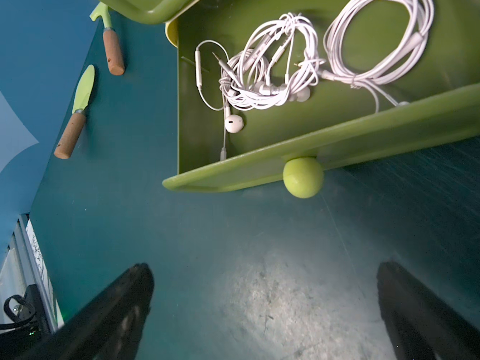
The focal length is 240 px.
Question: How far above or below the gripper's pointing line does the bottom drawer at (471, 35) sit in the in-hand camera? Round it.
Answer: 8 cm up

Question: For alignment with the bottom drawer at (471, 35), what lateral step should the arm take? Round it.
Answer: 11 cm to the right

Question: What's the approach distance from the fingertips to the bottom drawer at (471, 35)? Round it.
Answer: 7 cm

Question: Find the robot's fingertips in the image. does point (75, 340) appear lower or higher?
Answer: lower

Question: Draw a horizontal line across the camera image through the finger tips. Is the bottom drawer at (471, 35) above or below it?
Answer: above

